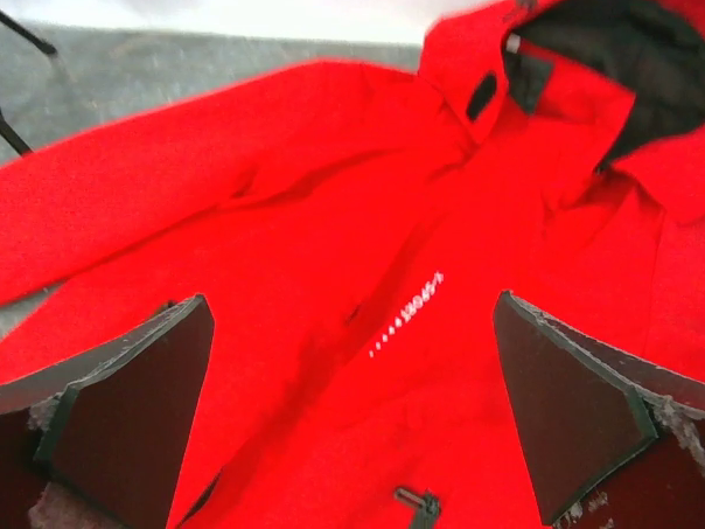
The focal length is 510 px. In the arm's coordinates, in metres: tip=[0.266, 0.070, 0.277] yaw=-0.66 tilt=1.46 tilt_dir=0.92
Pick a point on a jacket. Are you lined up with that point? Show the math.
Jacket: pixel (343, 195)
Spot straight below the gripper: (394, 466)
Gap right in the image: about -0.038 m
Gap up in the image: about 0.245 m
Image right, in the arm's axes = (cos(yaw), sin(yaw)) = (cos(-0.66), sin(-0.66)) = (0.790, -0.613)
Image up, in the arm's axes = (-sin(yaw), cos(yaw)) = (0.613, 0.790)
Move = gap right * image right + gap up * image up = -0.038 * (0.790, -0.613) + 0.245 * (0.613, 0.790) = (0.120, 0.217) m
Goal = tip + move = (0.266, 0.070) + (0.120, 0.217) = (0.386, 0.287) m
Distance to move = sqrt(0.120^2 + 0.217^2) = 0.248 m
Lined up (within 0.02 m)? 0.248 >= 0.02, so no
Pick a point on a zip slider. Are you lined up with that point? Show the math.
Zip slider: pixel (426, 505)
Spot straight below the gripper: (394, 466)
Gap right in the image: about 0.022 m
Gap up in the image: about -0.026 m
Image right, in the arm's axes = (cos(yaw), sin(yaw)) = (cos(-0.66), sin(-0.66)) = (0.790, -0.613)
Image up, in the arm's axes = (-sin(yaw), cos(yaw)) = (0.613, 0.790)
Move = gap right * image right + gap up * image up = 0.022 * (0.790, -0.613) + (-0.026) * (0.613, 0.790) = (0.001, -0.034) m
Goal = tip + move = (0.266, 0.070) + (0.001, -0.034) = (0.267, 0.036) m
Distance to move = sqrt(0.001^2 + (-0.034)^2) = 0.034 m
Lined up (within 0.02 m)? 0.034 >= 0.02, so no
